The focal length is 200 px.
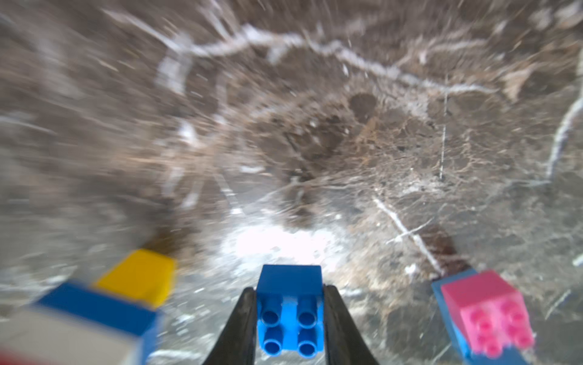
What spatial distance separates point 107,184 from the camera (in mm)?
152

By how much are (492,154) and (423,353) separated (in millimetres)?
161

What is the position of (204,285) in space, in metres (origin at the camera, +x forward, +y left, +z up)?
(0.172, 0.072, -0.081)

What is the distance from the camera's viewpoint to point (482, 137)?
12.5cm

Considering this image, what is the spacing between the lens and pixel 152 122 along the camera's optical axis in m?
0.14

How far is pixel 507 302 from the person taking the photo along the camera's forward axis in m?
0.11

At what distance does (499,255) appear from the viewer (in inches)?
5.73

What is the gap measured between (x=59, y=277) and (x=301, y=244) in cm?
21.8

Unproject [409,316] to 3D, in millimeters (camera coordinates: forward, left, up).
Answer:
(165, -97, -102)

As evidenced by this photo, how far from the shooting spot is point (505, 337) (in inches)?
4.57

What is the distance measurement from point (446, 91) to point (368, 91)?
45mm

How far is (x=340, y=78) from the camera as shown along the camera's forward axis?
0.12 metres

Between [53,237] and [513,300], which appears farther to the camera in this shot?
[53,237]

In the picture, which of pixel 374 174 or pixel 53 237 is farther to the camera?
pixel 53 237

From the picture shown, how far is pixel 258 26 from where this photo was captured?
0.385 feet

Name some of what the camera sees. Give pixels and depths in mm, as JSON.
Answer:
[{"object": "small blue brick", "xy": [289, 315], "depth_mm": 94}]

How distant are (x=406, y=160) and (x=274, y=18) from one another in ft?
0.37

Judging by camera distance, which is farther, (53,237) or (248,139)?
(53,237)
